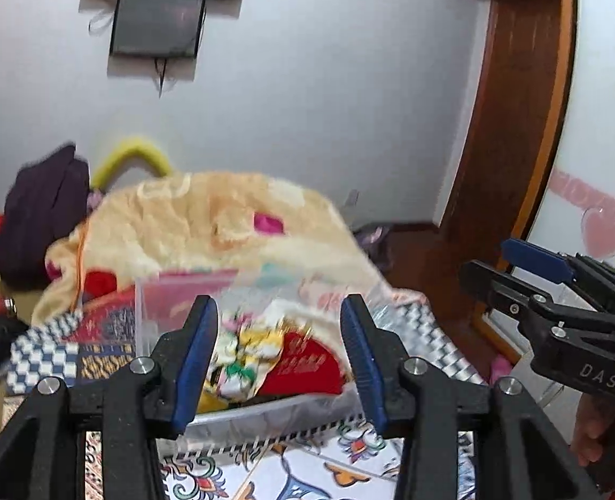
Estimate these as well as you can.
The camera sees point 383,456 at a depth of 10.3 inches.
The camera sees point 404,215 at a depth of 93.0 inches.
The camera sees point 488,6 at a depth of 65.1 inches.
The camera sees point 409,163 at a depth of 83.4 inches.
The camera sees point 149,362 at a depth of 3.0 inches.
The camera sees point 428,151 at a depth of 84.4 inches.
